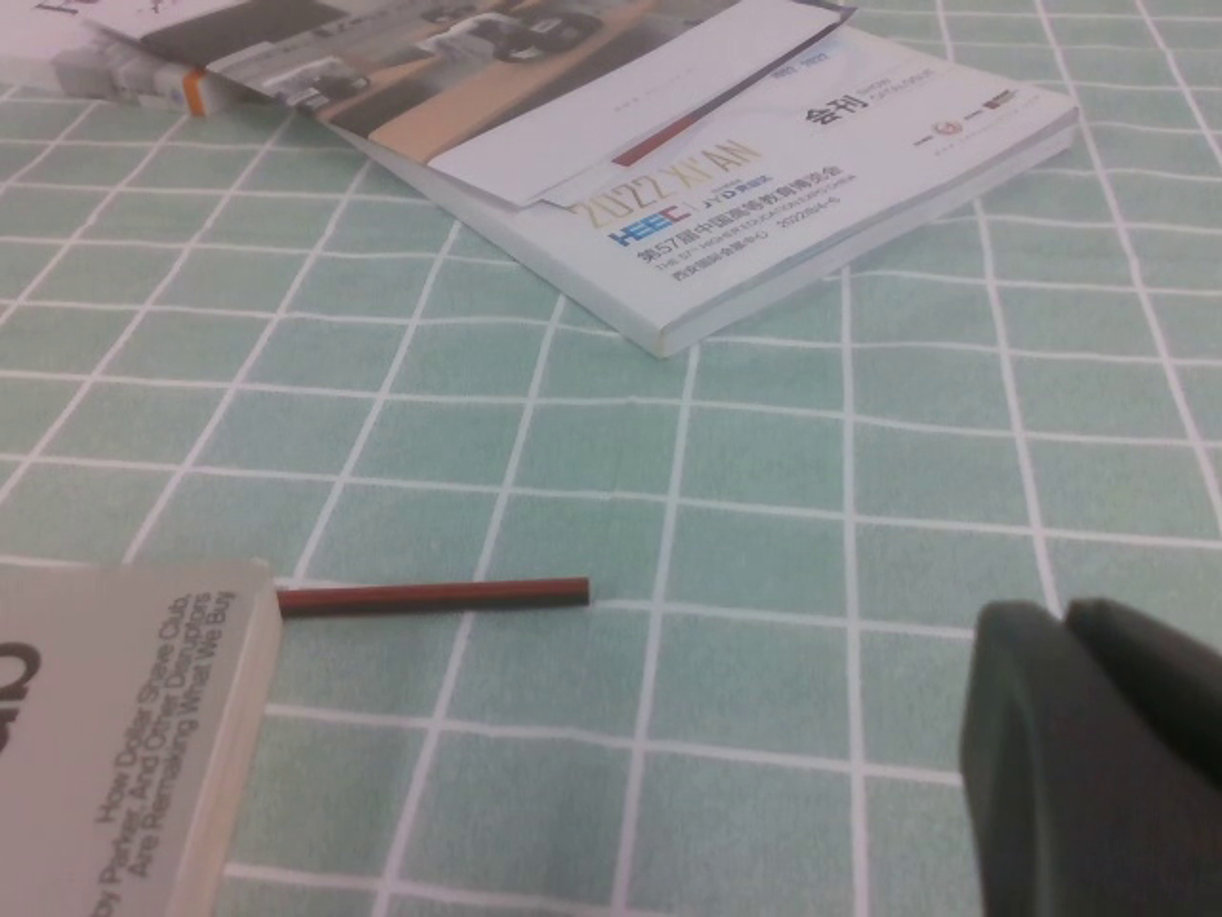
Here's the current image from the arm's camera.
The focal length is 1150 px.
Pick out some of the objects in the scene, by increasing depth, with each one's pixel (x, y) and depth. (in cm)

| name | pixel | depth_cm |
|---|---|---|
| gray book | [132, 700] | 24.7 |
| brown stick | [550, 593] | 28.8 |
| white magazine | [862, 140] | 43.4 |
| brochure with car picture | [510, 100] | 46.4 |

